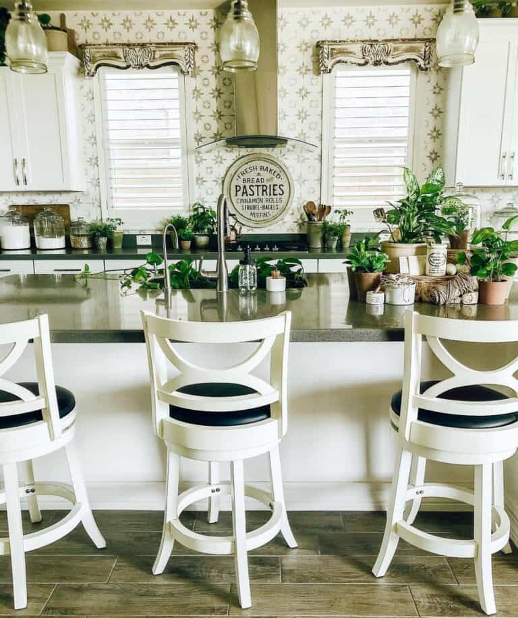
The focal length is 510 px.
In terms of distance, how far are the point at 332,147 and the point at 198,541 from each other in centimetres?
357

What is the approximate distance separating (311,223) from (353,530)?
2.80 meters

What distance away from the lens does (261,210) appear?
15.2 ft

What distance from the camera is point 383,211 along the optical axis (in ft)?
7.04

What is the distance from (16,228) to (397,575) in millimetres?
3863

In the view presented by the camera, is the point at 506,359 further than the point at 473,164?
No

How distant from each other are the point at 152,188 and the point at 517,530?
3757mm

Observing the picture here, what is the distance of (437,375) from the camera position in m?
2.13

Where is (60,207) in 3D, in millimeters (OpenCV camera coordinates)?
(-1771, -908, 4570)

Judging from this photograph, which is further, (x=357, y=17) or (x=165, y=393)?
(x=357, y=17)

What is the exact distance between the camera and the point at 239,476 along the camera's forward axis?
5.47 feet

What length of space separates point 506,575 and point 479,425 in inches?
27.0

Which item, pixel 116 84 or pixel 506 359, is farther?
pixel 116 84

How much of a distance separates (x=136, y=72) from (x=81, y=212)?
129cm

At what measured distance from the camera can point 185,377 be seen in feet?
5.08

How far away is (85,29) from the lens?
4285mm

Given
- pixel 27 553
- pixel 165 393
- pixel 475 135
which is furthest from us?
pixel 475 135

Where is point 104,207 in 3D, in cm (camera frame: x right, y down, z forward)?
(-138, -91, 458)

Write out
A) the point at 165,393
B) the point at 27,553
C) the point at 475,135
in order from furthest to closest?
1. the point at 475,135
2. the point at 27,553
3. the point at 165,393

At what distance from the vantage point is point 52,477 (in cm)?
226

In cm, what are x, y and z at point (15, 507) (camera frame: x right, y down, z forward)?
(-79, 65, 167)

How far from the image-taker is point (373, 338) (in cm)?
173

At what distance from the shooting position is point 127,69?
4273 millimetres
